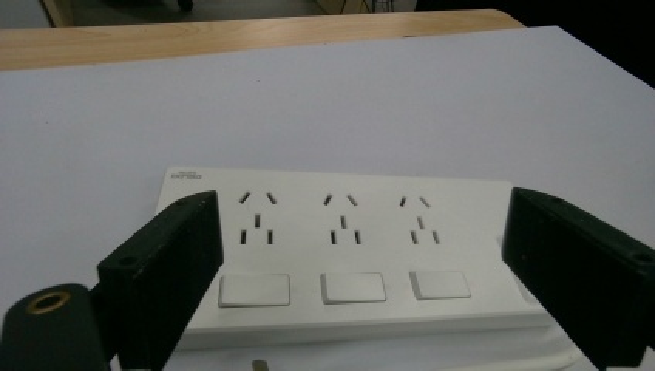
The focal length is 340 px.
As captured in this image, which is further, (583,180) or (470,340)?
(583,180)

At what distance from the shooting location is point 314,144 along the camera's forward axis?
0.24 m

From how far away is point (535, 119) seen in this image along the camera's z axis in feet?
1.05

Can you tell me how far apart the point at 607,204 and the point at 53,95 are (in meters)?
0.41

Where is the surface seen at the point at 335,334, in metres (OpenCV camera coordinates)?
(0.004, 0.067, 0.149)

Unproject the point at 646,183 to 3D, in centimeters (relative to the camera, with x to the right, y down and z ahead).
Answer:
(27.8, -0.2, 28.8)

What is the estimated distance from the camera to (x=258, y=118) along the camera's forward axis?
0.816 ft

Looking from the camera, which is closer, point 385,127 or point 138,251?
point 138,251

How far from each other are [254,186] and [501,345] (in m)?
0.15

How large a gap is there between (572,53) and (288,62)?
0.40 meters

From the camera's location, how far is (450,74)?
1.136 feet

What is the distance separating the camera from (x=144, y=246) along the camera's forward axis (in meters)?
0.07

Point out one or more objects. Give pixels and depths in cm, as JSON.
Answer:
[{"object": "white switch", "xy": [254, 291], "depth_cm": 14.1}]

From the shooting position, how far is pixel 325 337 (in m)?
0.15

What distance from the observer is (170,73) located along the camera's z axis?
0.26 metres

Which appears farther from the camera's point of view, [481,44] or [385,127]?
[481,44]

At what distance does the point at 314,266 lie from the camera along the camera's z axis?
0.15 metres

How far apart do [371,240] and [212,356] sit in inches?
3.54
